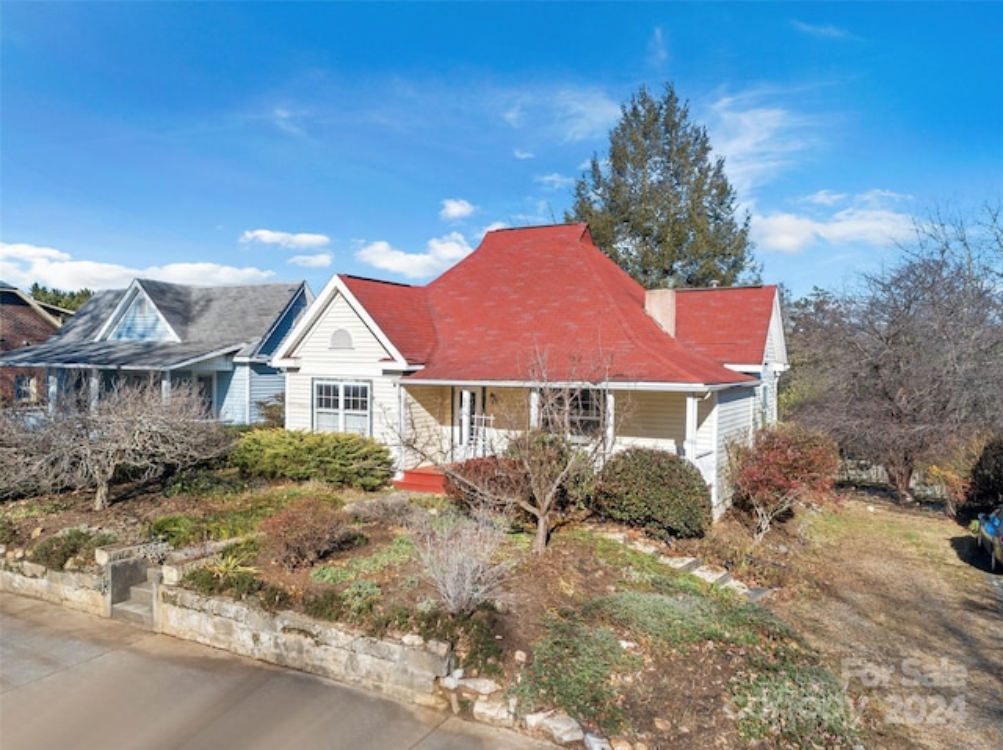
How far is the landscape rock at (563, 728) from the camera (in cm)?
512.1
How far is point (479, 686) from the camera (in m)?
5.617
